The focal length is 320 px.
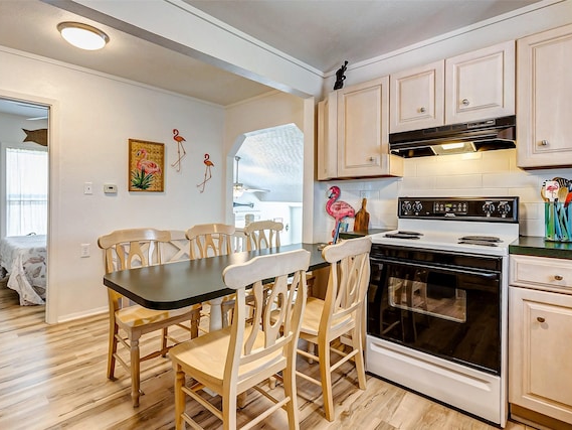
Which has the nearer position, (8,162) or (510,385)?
(510,385)

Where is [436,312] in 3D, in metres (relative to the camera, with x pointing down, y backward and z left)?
(0.56, -1.87, -0.87)

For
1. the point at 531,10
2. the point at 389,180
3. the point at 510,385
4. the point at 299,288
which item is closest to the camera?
the point at 299,288

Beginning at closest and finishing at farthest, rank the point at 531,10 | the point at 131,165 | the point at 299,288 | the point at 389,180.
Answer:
the point at 299,288 → the point at 531,10 → the point at 389,180 → the point at 131,165

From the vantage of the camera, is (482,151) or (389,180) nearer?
(482,151)

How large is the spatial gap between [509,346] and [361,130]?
1.69m

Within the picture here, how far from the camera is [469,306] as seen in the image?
175cm

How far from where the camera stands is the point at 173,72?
3019 mm

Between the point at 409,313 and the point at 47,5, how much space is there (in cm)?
299

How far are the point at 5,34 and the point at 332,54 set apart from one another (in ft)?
8.32

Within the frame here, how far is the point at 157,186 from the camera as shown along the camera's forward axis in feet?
11.6

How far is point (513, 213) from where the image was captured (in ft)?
6.70

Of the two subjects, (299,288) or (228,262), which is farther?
(228,262)

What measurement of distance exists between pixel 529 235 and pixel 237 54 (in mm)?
2294

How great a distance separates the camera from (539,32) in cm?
185

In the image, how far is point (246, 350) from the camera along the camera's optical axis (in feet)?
4.21

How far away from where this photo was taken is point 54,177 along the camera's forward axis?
283 centimetres

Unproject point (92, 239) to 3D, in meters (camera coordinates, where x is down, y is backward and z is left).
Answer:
(0.24, -3.09, 1.92)

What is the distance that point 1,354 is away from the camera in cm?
231

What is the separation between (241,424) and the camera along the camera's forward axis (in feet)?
5.42

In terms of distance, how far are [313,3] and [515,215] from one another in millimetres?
1817

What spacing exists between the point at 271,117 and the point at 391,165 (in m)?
1.69

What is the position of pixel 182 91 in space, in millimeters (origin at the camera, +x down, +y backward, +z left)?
(-1404, -3571, 1179)
